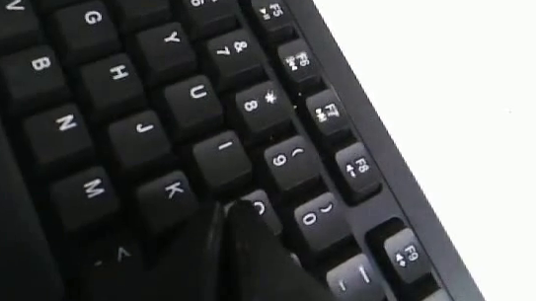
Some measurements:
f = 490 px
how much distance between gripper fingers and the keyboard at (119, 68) approximately 2.4 inches
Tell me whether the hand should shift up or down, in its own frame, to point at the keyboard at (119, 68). up
